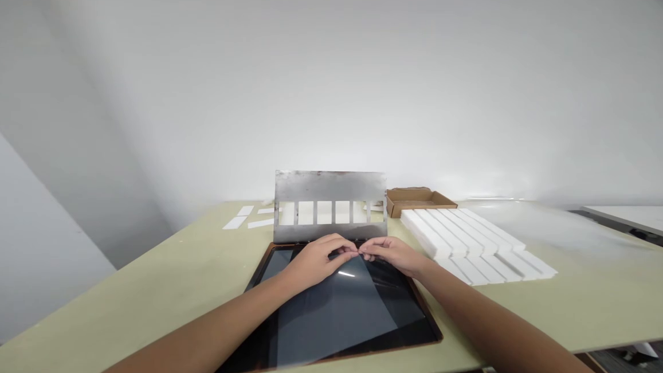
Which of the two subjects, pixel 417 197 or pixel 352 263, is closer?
pixel 352 263

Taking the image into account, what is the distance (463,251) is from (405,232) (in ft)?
0.530

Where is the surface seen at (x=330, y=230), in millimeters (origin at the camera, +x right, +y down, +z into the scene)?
(-1, 153, 478)

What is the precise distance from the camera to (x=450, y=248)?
0.389 m

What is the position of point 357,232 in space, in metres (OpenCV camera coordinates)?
(0.069, 0.163, 0.470)

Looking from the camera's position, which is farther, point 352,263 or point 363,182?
point 363,182

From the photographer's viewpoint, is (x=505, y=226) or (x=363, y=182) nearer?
(x=363, y=182)

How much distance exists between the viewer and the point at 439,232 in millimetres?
443

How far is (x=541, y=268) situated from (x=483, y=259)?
0.398 feet

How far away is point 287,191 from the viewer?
48.1cm

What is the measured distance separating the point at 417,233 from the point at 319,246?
0.303 m

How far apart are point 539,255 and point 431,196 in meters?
0.413

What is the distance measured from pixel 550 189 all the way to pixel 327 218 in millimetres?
1215

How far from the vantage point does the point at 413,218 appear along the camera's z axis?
0.525m

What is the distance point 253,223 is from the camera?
610 mm

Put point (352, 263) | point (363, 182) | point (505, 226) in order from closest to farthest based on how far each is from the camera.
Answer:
point (352, 263) → point (363, 182) → point (505, 226)

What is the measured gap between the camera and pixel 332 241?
33.3 centimetres

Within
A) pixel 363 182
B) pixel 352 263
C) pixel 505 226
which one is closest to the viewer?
pixel 352 263

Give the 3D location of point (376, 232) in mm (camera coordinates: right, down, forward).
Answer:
(119, 164, 471)

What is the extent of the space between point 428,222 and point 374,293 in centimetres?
30.0

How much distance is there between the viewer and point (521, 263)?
34.4cm

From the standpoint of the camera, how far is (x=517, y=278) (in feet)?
1.058

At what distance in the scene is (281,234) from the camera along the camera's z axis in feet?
1.547
